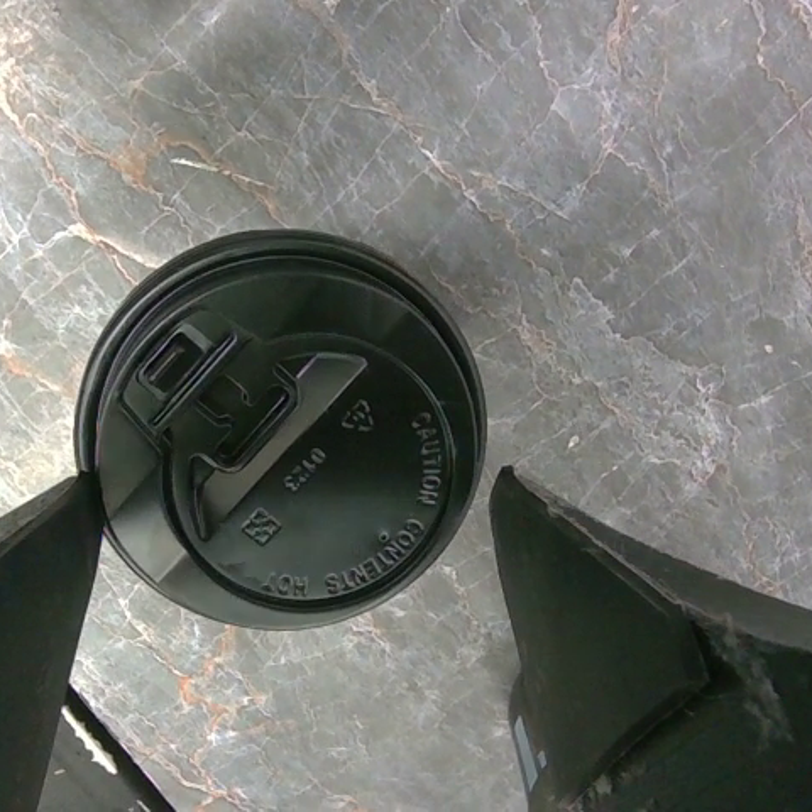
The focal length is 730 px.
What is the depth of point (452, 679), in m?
0.31
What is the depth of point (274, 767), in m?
0.32
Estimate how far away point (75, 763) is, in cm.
31.9
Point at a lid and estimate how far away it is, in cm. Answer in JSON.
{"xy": [283, 418], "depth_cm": 14.7}
